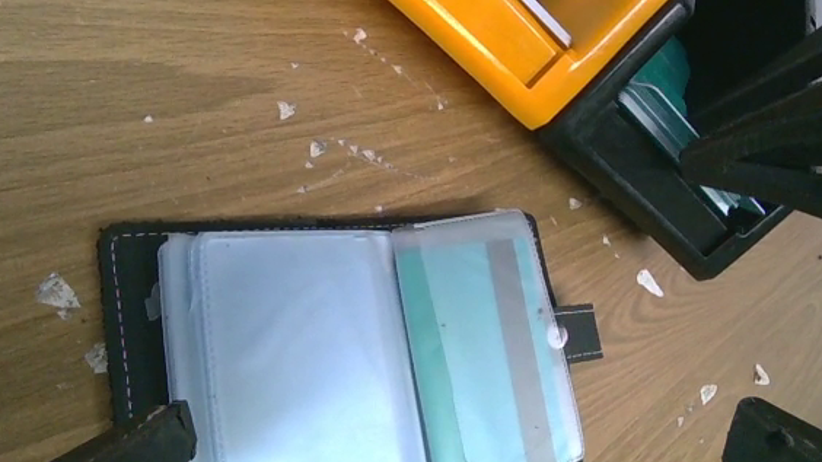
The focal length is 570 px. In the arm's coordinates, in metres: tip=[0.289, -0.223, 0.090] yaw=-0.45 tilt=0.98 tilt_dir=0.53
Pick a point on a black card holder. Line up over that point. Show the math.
Black card holder: pixel (127, 315)
Spot straight below the gripper: (287, 434)
Gap right in the picture ≈ -0.040 m
Gap up in the picture ≈ 0.027 m
Picture right, in the arm's axes = (cos(yaw), sin(yaw)) = (cos(-0.45), sin(-0.45)) = (0.900, -0.435)
Picture up, in the arm's axes = (-sin(yaw), cos(yaw)) = (0.435, 0.900)
Move = gap right × picture right + gap up × picture up = -0.040 × (0.900, -0.435) + 0.027 × (0.435, 0.900) = (-0.024, 0.042) m
Target = tip + move = (0.289, -0.223) + (-0.024, 0.042) = (0.265, -0.181) m
Length of the move = √((-0.024)² + 0.042²) = 0.048 m
Lined up before moving (within 0.02 m)? 0.048 ≥ 0.02, so no
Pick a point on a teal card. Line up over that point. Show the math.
Teal card: pixel (484, 359)
Spot straight below the gripper: (287, 434)
Gap right in the picture ≈ 0.067 m
Gap up in the picture ≈ 0.022 m
Picture right, in the arm's axes = (cos(yaw), sin(yaw)) = (cos(-0.45), sin(-0.45)) = (0.900, -0.435)
Picture up, in the arm's axes = (-sin(yaw), cos(yaw)) = (0.435, 0.900)
Move = gap right × picture right + gap up × picture up = 0.067 × (0.900, -0.435) + 0.022 × (0.435, 0.900) = (0.070, -0.009) m
Target = tip + move = (0.289, -0.223) + (0.070, -0.009) = (0.359, -0.232) m
Length of the move = √(0.070² + (-0.009)²) = 0.071 m
Lined up before moving (within 0.02 m)? 0.071 ≥ 0.02, so no
